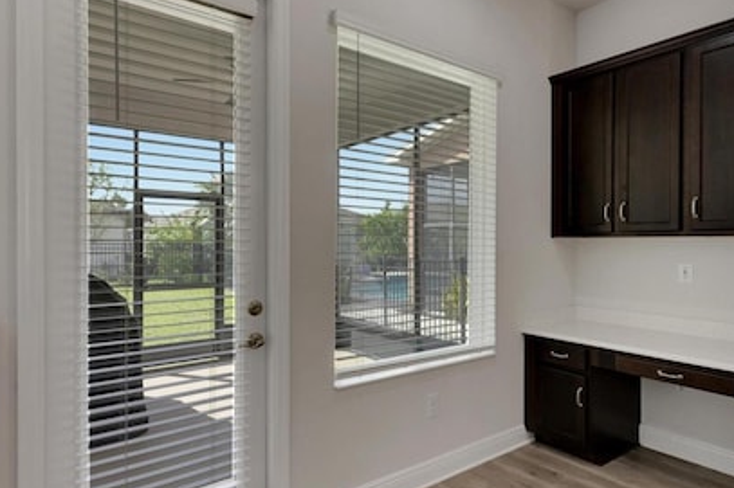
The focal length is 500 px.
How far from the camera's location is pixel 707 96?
2621mm

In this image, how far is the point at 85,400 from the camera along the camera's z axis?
180 cm

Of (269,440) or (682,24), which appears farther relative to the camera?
(682,24)

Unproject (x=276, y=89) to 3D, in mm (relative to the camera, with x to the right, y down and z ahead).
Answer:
(-384, -669, 2162)

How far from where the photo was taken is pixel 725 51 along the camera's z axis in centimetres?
254

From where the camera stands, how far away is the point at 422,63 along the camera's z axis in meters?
2.74

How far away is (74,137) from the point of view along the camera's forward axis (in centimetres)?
176

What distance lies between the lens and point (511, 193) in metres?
3.18

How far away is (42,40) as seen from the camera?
1662mm

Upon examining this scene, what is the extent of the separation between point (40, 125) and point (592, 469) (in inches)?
125

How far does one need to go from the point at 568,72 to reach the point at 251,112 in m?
2.22

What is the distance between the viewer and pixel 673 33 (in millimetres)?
3099

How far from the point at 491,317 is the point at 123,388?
6.69ft

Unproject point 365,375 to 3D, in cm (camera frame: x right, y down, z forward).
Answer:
(0, 65, 252)

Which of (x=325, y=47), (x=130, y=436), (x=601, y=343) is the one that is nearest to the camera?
(x=130, y=436)

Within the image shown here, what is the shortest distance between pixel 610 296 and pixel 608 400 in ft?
2.47

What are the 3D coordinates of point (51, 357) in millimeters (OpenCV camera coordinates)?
(-1048, 376, 1722)

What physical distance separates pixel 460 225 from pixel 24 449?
2247 mm

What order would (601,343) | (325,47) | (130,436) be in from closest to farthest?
(130,436)
(325,47)
(601,343)

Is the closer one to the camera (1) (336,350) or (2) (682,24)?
(1) (336,350)

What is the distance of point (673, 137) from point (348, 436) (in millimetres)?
2393

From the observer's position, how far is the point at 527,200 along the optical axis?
10.8ft

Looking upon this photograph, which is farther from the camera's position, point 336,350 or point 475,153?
point 475,153
